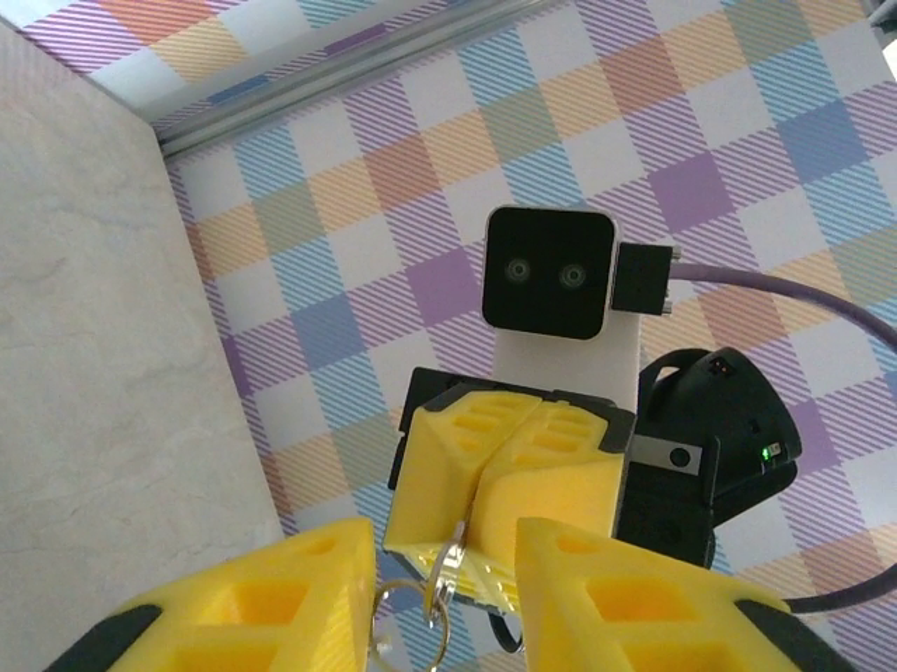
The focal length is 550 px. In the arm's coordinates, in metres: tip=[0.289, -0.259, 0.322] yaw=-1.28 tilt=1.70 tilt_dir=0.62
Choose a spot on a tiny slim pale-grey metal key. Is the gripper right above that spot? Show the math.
Tiny slim pale-grey metal key: pixel (446, 569)
Going straight down, the gripper lands at: (445, 545)
Error right in the picture: about 0.004 m
Error up in the picture: about 0.001 m
Picture right, in the arm's axes = (cos(yaw), sin(yaw)) = (cos(-1.28), sin(-1.28)) = (0.287, -0.958)
Picture up, in the arm's axes = (-sin(yaw), cos(yaw)) = (0.958, 0.287)
Move = error right * picture right + error up * picture up = 0.004 * (0.287, -0.958) + 0.001 * (0.958, 0.287) = (0.002, -0.004) m
Goal = tip + move = (0.289, -0.259) + (0.002, -0.004) = (0.291, -0.263) m
Distance to move = sqrt(0.002^2 + (-0.004)^2) = 0.004 m
Lined up (within 0.02 m)? 0.004 < 0.02, so yes
